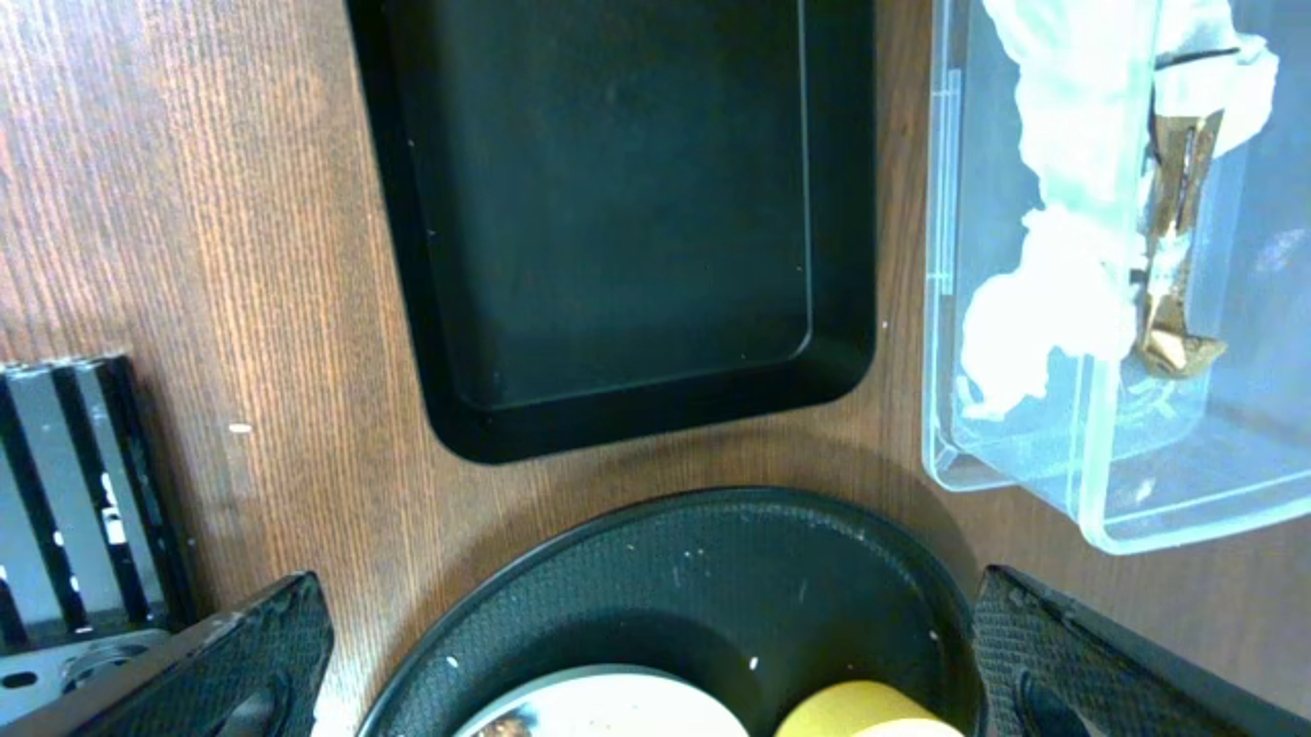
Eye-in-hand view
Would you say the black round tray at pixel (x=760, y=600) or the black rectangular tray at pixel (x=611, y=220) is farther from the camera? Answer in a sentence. The black round tray, it's more distant.
